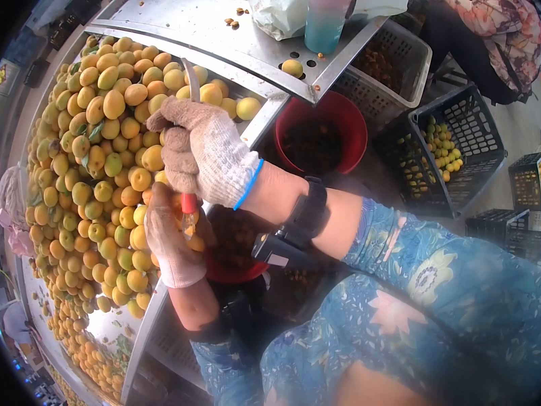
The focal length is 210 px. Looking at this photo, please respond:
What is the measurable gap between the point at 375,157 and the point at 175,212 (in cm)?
75.6

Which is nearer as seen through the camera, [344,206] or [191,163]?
[191,163]

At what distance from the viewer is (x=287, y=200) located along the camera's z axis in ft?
0.659

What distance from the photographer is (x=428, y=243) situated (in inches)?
6.39

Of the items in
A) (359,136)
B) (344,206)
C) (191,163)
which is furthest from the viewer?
(359,136)

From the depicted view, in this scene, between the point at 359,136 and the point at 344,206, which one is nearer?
the point at 344,206

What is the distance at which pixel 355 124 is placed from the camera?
0.535 m

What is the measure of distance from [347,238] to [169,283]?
0.700 ft

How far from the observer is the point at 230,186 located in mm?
192

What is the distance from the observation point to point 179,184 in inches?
7.71

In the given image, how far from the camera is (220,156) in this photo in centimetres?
17.9

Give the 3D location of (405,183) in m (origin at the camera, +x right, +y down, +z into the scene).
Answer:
(0.512, -0.075, 0.679)

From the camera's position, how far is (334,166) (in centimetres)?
67.4

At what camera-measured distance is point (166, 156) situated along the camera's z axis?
0.196 m

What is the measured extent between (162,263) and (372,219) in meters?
0.242

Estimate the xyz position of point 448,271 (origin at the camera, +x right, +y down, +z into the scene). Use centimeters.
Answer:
(14.8, 6.0, 12.2)

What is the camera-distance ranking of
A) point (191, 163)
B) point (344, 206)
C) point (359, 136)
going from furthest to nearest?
1. point (359, 136)
2. point (344, 206)
3. point (191, 163)

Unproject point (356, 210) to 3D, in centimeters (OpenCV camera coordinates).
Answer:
(9.2, 0.8, 21.0)

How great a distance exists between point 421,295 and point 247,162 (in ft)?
0.675

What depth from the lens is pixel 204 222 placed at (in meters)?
0.253

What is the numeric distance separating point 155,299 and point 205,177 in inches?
11.46

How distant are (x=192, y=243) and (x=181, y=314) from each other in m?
0.104
